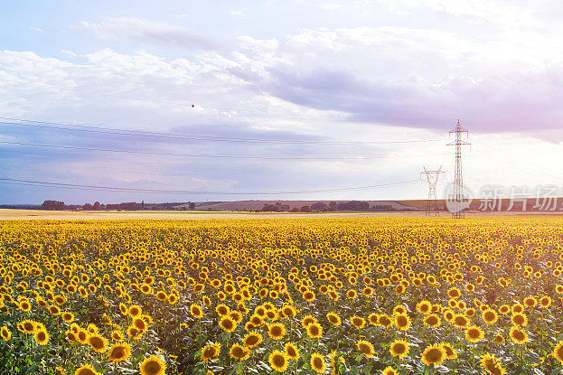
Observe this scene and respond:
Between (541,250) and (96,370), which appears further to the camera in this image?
(541,250)

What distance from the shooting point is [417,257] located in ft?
56.1

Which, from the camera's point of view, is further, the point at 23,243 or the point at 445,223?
the point at 445,223

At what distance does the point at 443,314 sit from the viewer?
8.29m

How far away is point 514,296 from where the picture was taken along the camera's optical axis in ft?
42.9

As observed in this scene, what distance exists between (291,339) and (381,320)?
4.99 feet

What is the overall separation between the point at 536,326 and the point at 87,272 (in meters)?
11.4

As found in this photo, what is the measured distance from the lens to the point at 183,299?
986cm

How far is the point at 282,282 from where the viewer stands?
33.4ft

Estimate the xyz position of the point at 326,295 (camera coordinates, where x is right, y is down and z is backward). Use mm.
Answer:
(1038, 2499, -10765)

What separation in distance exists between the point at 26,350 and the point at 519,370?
756 centimetres

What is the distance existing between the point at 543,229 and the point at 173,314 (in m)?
33.3

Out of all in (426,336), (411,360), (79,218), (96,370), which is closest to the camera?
(96,370)

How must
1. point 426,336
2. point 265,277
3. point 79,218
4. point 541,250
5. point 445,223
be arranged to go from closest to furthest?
point 426,336
point 265,277
point 541,250
point 445,223
point 79,218

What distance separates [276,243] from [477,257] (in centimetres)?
911

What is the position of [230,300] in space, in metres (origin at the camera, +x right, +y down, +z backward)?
(-1.02, 2.28, -9.42)

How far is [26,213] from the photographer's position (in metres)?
76.2

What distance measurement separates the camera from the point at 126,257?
560 inches

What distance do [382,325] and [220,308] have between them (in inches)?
104

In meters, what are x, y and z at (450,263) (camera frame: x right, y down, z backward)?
(5.61, 2.53, -15.55)

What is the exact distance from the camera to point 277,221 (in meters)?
50.3

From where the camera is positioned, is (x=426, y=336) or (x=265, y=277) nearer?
(x=426, y=336)

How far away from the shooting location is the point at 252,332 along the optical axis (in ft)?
21.9
